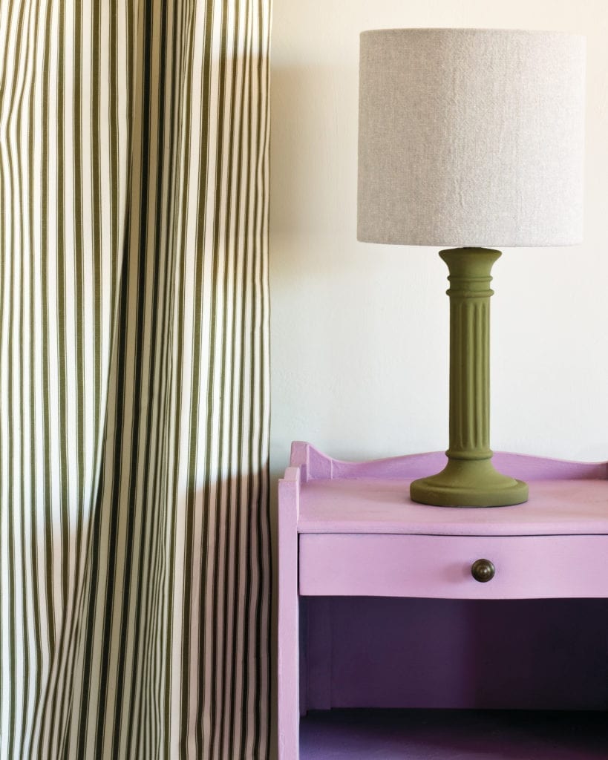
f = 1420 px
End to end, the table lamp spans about 0.52 metres.
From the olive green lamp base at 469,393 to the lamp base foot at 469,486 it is 0.11 metres.
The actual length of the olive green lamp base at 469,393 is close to 0.30 metres.
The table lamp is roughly 0.24 metres across.
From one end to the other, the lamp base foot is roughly 0.14 metres.
